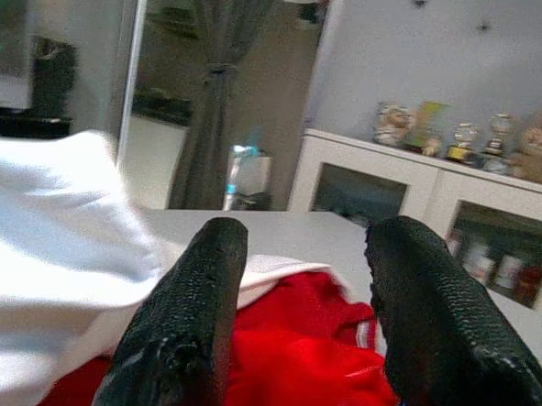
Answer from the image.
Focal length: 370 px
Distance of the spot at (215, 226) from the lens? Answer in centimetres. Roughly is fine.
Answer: 10 cm
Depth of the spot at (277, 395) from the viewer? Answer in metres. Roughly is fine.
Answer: 0.17 m
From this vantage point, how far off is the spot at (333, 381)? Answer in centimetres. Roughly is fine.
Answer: 18 cm
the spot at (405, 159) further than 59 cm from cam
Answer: Yes
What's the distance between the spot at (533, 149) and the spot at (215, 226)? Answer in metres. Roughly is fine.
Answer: 1.29 m
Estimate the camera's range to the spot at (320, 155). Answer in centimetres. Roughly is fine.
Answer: 105 cm
